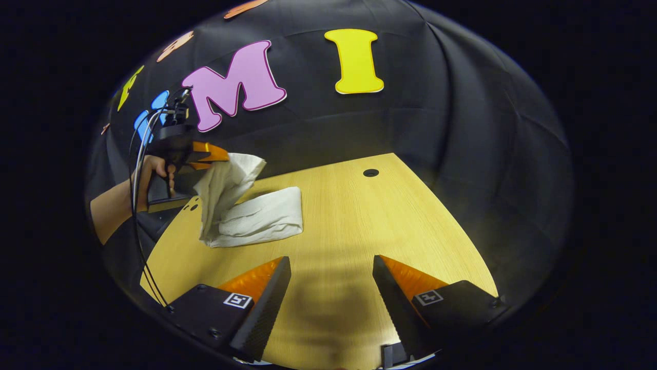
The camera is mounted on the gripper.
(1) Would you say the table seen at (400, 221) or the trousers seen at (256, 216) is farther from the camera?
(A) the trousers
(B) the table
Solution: A
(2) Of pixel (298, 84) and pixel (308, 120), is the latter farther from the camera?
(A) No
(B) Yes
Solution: B
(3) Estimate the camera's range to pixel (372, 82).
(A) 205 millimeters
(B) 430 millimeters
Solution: B
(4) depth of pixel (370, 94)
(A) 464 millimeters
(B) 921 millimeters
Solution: A
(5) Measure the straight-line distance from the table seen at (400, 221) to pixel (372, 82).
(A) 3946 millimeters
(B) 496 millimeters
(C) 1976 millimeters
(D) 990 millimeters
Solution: B
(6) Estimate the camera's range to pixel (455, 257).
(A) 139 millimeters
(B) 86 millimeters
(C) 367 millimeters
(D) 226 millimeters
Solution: D
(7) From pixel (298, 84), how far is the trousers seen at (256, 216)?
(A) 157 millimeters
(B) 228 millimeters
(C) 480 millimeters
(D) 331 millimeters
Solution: C
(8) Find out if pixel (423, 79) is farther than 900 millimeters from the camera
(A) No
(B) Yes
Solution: A
